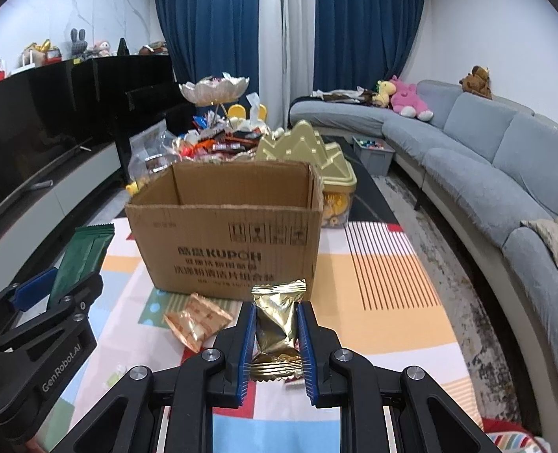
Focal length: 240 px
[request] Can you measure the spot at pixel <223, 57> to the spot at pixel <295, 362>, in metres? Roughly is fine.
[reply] about 2.73m
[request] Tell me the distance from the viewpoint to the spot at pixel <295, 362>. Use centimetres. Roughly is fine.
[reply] about 10cm
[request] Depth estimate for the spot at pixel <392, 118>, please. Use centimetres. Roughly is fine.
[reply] about 165cm
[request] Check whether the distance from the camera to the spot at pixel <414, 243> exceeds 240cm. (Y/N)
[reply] N
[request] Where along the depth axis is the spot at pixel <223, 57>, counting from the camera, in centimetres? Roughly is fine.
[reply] about 204cm
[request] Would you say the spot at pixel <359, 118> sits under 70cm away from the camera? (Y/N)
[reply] N
